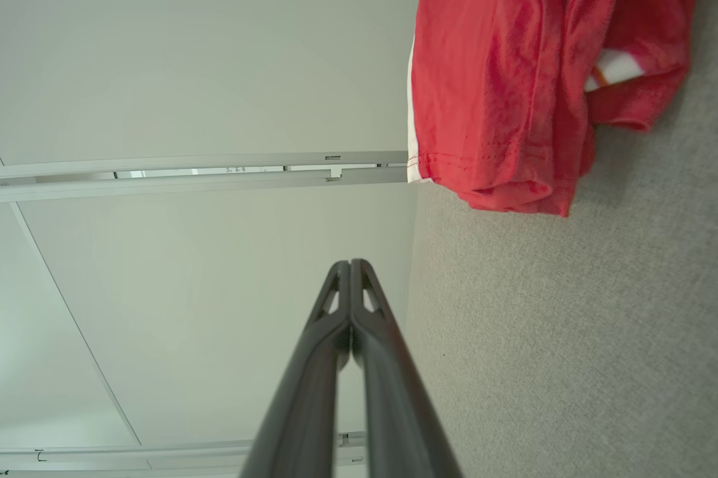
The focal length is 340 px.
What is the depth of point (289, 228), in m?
0.844
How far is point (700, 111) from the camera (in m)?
0.119
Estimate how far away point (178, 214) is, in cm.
80.8
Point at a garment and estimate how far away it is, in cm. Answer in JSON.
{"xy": [503, 101], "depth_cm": 13.9}
